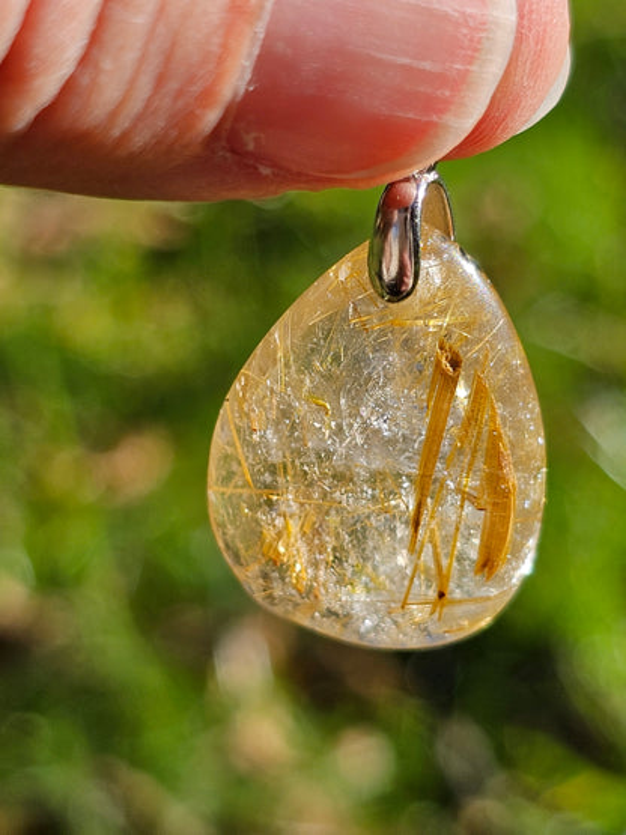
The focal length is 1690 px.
How far into the scene is the pendant at (384,444), counting from the camera (millimetres)? Return JSON.
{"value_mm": 90}

How long would the pendant at (384,444) be if I held it up to a ruler (millimetres)? Return JSON.
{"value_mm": 25}

The pendant at (384,444) width (millimetres)? Return JSON.
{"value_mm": 18}

Could you estimate how far the metal bail at (405,230) is from the camera (millimetres)? Return JSON.
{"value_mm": 88}

